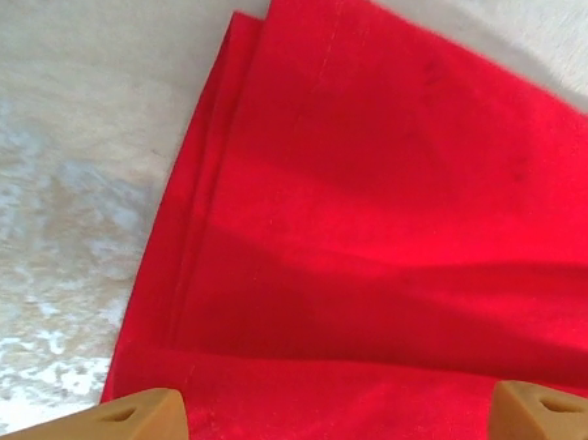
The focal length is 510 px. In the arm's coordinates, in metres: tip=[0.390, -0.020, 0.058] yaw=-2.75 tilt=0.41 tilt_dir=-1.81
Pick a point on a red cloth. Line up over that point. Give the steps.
Red cloth: pixel (393, 231)
Spot straight below the gripper: (294, 332)
Error right in the picture ~ 0.027 m
Error up in the picture ~ 0.026 m
Picture right, in the arm's axes = (cos(yaw), sin(yaw)) = (cos(-2.75), sin(-2.75)) = (-0.924, -0.382)
Picture up, in the arm's axes = (-sin(yaw), cos(yaw)) = (0.382, -0.924)
Move = error right * picture right + error up * picture up = 0.027 * (-0.924, -0.382) + 0.026 * (0.382, -0.924) = (-0.015, -0.034) m
Goal = tip + move = (0.390, -0.020) + (-0.015, -0.034) = (0.375, -0.054) m
Distance to move = sqrt((-0.015)**2 + (-0.034)**2) = 0.037 m
Already lined up (within 0.02 m)? 0.037 >= 0.02, so no
